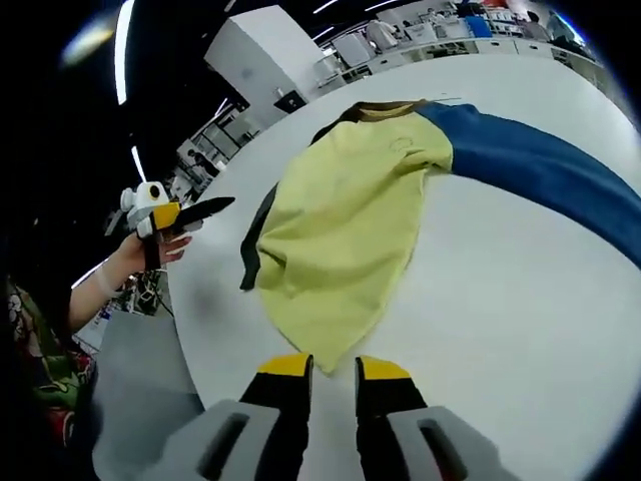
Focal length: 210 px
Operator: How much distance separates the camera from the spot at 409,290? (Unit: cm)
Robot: 12.7 centimetres
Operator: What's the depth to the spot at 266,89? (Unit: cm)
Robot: 213.3 centimetres
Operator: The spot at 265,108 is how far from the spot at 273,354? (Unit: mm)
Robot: 3339 millimetres
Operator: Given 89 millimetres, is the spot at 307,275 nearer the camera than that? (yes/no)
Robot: no
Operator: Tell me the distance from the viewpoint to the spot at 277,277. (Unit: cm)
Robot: 19.5 centimetres
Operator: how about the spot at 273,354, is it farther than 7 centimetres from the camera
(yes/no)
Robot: yes
